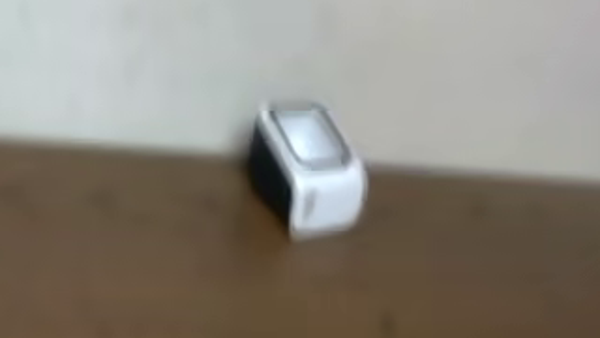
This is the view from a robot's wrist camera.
[request] What depth does the camera see the spot at <490, 156> at?
[reply] around 83.4 centimetres
[request] Do you think the spot at <462, 280> or the spot at <42, 299> is closer to the camera?
[reply] the spot at <42, 299>
[request] Hey, which is nearer the camera, the spot at <381, 243> or the spot at <469, 122>?
[reply] the spot at <381, 243>
